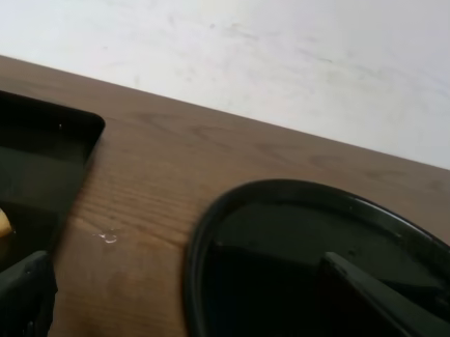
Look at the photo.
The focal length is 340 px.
Measured against the claw, the rectangular black tray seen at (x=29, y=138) lies left.
